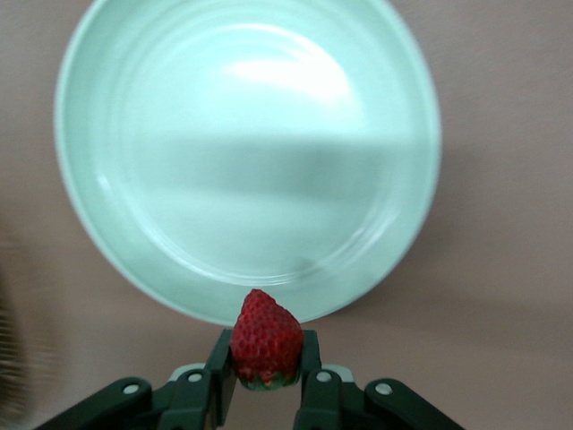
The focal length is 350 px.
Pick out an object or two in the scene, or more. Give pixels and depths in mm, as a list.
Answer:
- red strawberry [266, 336]: 133 mm

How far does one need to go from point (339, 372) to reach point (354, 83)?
13.9 cm

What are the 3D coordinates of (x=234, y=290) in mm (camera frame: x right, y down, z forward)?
(-35, 45, 217)

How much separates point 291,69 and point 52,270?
0.213 meters

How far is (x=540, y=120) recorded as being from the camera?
181 mm

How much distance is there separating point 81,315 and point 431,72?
28.0cm

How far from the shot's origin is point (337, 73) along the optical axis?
0.594 feet

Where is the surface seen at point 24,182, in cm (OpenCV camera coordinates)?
(-17.3, -2.4, 22.4)

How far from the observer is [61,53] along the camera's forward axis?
198 mm

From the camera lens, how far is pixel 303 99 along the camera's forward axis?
0.615 ft

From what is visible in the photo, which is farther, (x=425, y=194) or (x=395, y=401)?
(x=425, y=194)

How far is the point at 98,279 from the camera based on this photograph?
0.241 metres

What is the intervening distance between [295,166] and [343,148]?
2.9 cm

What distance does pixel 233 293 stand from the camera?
0.217m

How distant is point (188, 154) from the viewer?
0.202 m

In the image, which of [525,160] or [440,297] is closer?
[525,160]

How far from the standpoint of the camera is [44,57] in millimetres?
199

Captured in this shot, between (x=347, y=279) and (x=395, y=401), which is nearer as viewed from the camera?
(x=395, y=401)
